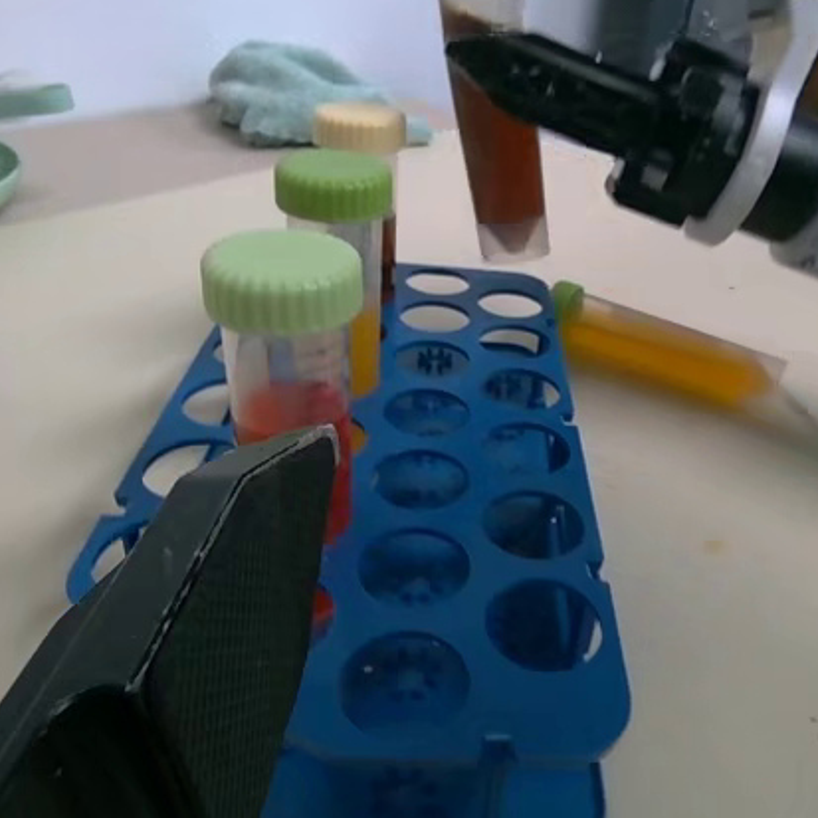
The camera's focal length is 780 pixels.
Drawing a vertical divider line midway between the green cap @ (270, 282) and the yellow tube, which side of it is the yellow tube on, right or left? right
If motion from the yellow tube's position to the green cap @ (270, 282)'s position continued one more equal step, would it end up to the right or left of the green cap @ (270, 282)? left
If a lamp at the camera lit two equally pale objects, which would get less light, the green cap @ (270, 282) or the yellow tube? the yellow tube
